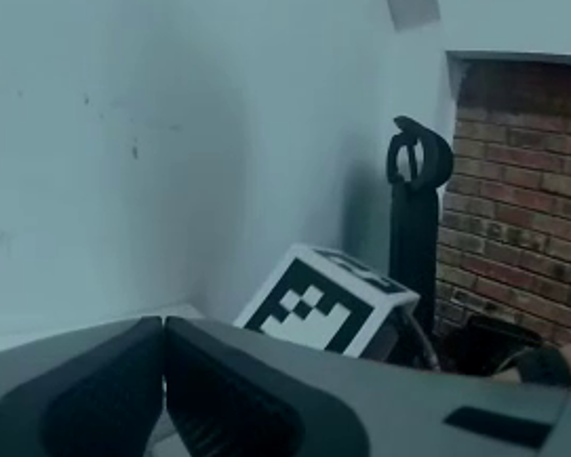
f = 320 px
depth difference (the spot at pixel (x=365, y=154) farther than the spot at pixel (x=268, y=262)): 23.5 cm
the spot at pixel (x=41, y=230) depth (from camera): 30.2 cm
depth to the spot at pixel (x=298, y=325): 17.2 cm
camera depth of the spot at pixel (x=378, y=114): 92.6 cm
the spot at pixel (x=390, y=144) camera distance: 79.9 cm
